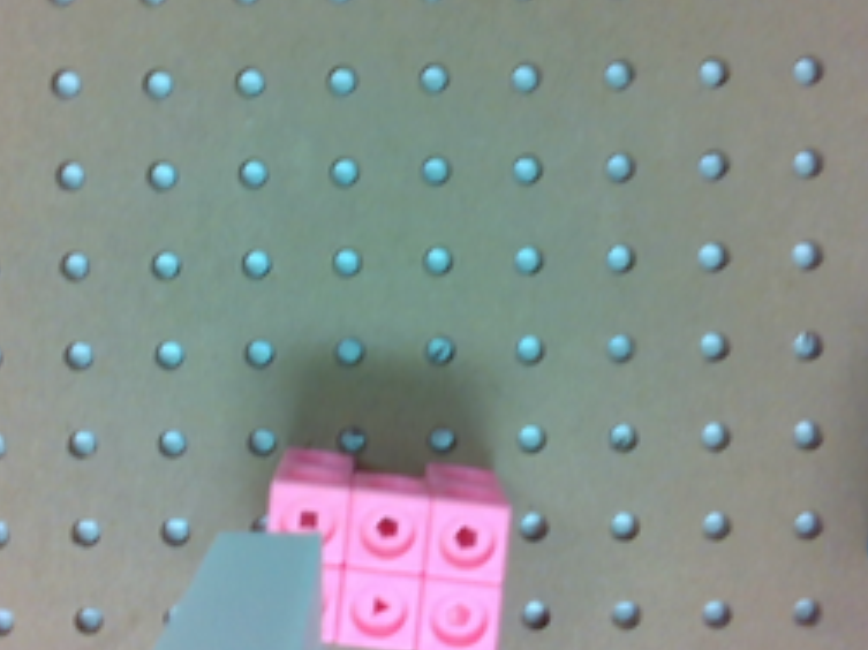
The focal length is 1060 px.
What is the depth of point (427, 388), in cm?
29.6
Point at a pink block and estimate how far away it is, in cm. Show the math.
Location: (378, 606)
Edge pixels: (339, 607), (415, 615)
Span in the image = sqrt((415 - 339)^2 + (615 - 607)^2) = 76 px
Actual span ≈ 1.9 cm
Distance = focal length * actual span / span in the image = 1060 * 1.9 / 76 = 26.5 cm
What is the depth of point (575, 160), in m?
0.292
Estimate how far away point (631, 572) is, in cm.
30.0
